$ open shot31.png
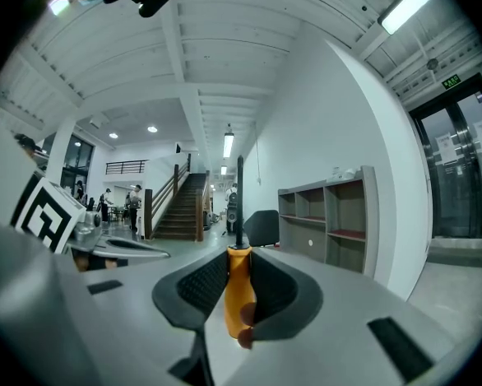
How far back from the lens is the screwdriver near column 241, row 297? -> Estimated at 0.10 metres.
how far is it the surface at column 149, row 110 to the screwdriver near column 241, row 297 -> Looks like 4.55 metres.
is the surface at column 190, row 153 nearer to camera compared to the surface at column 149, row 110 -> no
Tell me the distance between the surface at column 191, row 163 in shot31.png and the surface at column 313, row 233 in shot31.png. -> Around 5.88 metres, point to point.
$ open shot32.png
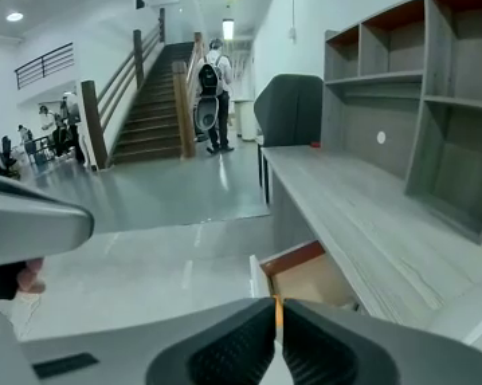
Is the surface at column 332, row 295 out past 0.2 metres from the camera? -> yes
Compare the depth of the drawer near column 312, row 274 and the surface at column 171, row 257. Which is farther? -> The surface at column 171, row 257, it's more distant.
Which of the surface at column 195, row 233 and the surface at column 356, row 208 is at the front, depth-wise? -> The surface at column 356, row 208 is nearer.
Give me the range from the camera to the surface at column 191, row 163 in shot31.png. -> Maybe 5.64 metres.
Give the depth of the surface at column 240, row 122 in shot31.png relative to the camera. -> Somewhere near 2.36 metres.
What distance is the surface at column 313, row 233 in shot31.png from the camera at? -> Somewhere near 0.88 metres.
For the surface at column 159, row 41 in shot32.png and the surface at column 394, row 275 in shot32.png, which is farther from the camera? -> The surface at column 159, row 41 in shot32.png is further away.
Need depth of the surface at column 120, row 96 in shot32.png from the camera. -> The depth is 3.40 metres.
